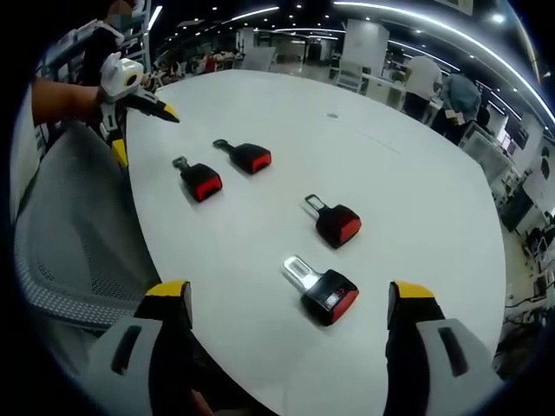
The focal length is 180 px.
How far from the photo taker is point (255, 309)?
0.175m

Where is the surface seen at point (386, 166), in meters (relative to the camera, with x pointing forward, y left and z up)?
(0.408, -0.265, 0.102)

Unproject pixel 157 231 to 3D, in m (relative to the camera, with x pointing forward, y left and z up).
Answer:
(0.228, 0.188, -0.037)

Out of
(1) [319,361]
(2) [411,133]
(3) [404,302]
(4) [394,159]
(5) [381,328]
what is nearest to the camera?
(3) [404,302]

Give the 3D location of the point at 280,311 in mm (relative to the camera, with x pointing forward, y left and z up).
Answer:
(176, 2, -114)

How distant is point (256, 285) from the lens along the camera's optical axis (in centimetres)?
19.5

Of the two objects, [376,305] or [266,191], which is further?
[266,191]

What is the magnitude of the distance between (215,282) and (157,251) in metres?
0.100

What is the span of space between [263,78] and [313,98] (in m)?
0.473

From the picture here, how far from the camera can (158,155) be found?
0.364 metres

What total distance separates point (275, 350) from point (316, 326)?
5.2 centimetres

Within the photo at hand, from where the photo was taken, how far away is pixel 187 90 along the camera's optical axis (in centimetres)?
82.6

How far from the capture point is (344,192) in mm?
318

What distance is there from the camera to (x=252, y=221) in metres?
0.259

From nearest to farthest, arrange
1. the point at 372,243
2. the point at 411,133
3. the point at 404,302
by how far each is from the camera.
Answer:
the point at 404,302 < the point at 372,243 < the point at 411,133

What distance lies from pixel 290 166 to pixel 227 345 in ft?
1.048

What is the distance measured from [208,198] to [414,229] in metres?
0.364

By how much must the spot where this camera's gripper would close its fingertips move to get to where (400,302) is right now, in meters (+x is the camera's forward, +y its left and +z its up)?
(-0.052, -0.059, 0.011)

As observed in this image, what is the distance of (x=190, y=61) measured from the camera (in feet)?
8.227

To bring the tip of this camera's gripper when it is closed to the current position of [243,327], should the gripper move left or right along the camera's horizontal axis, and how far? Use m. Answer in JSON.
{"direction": "left", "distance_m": 0.045}

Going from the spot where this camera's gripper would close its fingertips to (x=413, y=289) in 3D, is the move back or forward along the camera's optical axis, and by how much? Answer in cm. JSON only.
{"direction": "back", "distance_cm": 4.7}

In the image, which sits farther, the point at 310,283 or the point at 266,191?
the point at 266,191

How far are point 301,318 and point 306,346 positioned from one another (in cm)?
3.3

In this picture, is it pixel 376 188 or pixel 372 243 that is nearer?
pixel 372 243

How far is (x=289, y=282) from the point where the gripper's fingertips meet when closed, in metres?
0.080

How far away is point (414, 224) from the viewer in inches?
10.93

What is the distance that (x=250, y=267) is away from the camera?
21.1cm
